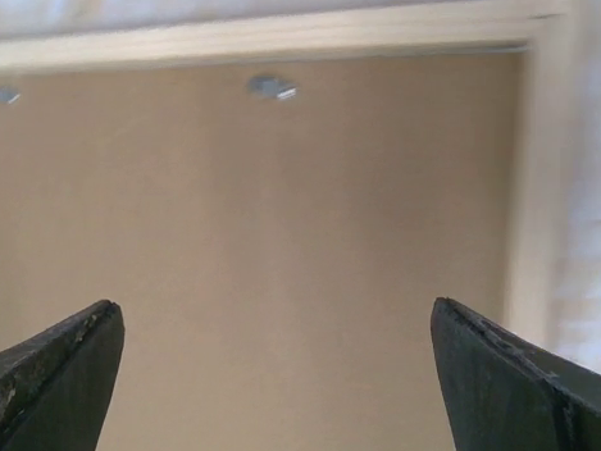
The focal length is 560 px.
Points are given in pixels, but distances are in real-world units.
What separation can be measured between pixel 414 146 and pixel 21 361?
178 millimetres

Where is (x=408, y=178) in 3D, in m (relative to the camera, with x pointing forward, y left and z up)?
(0.237, -0.046, 0.020)

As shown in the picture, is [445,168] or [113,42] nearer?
[445,168]

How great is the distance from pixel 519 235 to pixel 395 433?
0.361ft

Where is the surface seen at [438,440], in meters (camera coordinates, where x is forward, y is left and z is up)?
(0.249, -0.062, -0.097)

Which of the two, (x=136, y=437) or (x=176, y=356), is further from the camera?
(x=136, y=437)

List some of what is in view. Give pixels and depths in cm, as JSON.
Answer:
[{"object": "board", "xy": [221, 229], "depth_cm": 28.8}]

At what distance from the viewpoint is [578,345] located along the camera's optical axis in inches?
8.47

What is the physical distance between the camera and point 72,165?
334 millimetres

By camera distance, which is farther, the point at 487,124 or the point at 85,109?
the point at 85,109

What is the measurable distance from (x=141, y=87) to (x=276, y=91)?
85mm

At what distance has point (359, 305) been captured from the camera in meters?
0.26

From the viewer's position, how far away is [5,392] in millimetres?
86

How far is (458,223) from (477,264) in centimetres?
1.9

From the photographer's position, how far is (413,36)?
8.94 inches

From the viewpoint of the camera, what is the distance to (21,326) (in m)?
0.38

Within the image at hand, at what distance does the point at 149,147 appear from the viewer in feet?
0.99

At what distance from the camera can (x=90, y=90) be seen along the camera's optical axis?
1.041 ft
